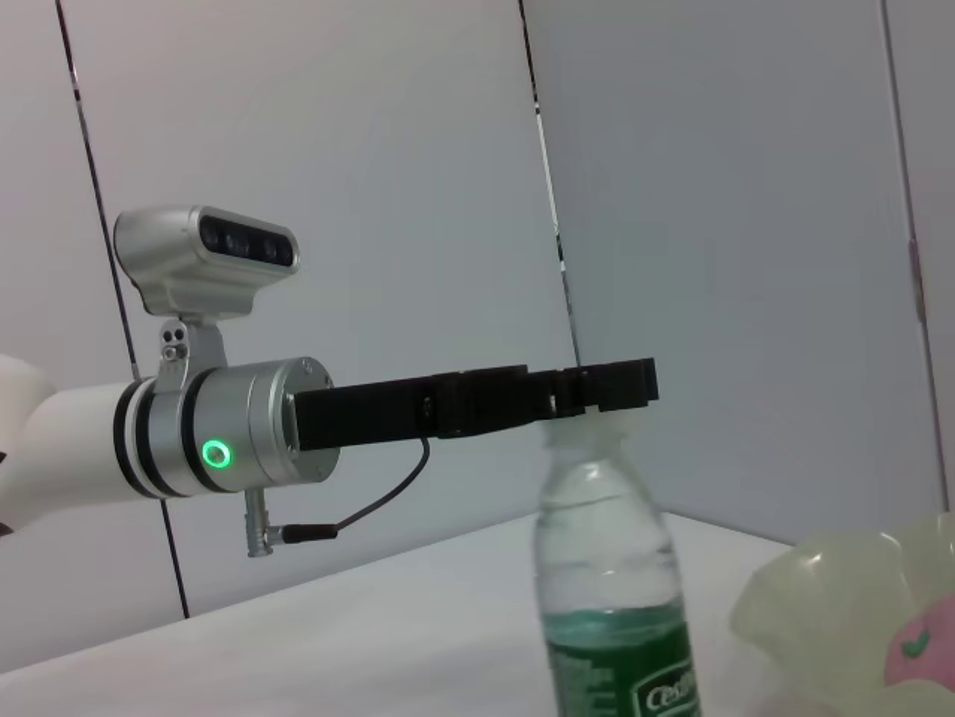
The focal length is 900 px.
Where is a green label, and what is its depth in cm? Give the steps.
Location: (609, 675)
Edges: (557, 688), (693, 670)
Span in the image = √((693 - 557)² + (688 - 670)²) = 137 px
True span ≈ 5.4 cm
Depth = focal length × true span / span in the image = 900 × 5.4 / 137 = 35.5 cm
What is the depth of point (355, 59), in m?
0.81
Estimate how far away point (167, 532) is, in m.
0.76
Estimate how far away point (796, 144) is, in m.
0.59
